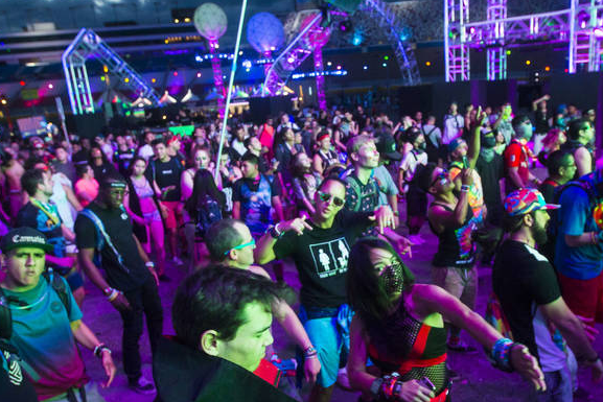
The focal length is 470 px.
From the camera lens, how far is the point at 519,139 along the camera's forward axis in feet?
22.1

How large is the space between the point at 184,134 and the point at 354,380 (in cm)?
1854

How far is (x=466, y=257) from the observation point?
162 inches

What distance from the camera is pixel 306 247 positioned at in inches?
136

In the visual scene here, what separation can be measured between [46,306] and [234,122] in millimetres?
20637

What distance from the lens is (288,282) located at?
6.96m

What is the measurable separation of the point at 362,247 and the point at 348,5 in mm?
5723

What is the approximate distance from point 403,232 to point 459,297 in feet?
14.7

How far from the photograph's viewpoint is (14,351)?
2177mm

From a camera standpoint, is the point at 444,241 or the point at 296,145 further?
the point at 296,145

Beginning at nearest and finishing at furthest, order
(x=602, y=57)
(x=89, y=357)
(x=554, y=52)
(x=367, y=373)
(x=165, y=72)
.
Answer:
(x=367, y=373) < (x=89, y=357) < (x=602, y=57) < (x=554, y=52) < (x=165, y=72)

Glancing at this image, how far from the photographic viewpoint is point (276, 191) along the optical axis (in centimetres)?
759

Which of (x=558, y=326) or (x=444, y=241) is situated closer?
(x=558, y=326)

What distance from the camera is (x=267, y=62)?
2930 centimetres

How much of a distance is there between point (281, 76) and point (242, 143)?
748 inches

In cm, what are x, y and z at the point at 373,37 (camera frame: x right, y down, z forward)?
(817, -1773, 5262)

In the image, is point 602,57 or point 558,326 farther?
point 602,57

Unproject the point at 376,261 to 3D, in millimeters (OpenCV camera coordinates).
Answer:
(372, 297, 2241)

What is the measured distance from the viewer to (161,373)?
4.20 ft

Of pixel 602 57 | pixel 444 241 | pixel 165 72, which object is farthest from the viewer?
pixel 165 72

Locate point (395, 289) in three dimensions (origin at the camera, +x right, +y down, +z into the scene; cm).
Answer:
(47, 44, 226)

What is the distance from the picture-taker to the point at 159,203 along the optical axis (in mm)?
7796

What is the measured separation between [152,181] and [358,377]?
639 centimetres
